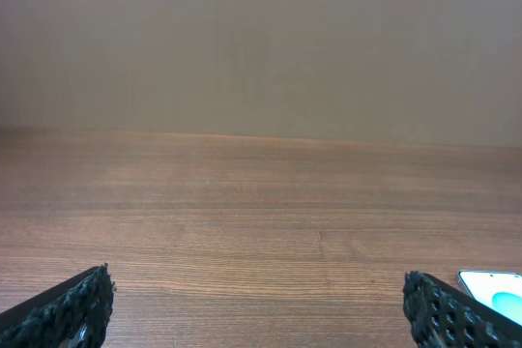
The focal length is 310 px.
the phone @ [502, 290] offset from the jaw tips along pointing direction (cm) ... 15.5
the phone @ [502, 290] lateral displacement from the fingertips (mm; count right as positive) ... 235
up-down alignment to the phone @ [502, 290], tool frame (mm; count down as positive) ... 166
